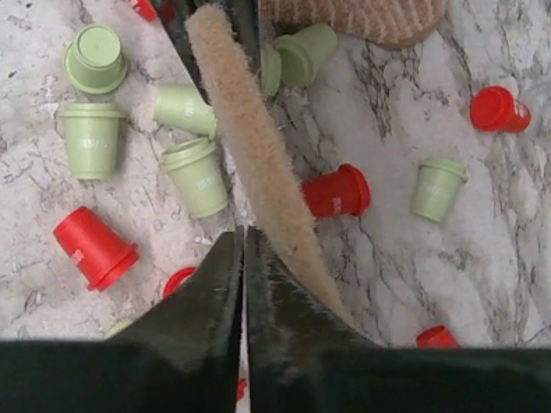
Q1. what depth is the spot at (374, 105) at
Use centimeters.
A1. 41.2

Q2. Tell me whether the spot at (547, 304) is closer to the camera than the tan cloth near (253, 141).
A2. no

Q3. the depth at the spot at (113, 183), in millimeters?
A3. 331

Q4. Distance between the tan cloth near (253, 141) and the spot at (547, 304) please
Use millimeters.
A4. 427

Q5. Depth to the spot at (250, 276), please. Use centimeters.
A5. 10.9

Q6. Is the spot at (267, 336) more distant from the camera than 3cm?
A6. yes

